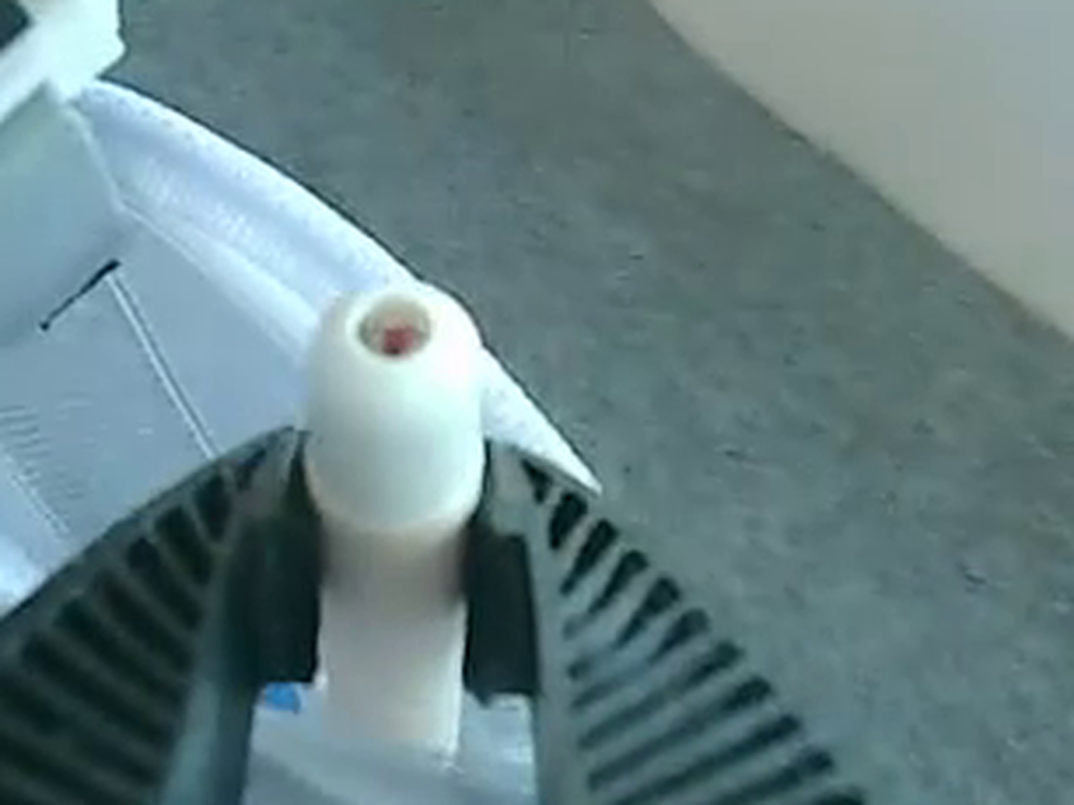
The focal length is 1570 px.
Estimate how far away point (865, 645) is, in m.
0.392
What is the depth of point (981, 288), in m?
0.549
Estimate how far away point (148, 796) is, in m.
0.089
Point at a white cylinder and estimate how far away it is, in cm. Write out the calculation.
Position in the image: (400, 460)
Opposite edges: (323, 518), (470, 518)
Apparent size = 470 − 323 = 147 px
Actual size ≈ 1.1 cm
Distance = focal length × actual size / apparent size = 1570 × 1.1 / 147 = 11.7 cm
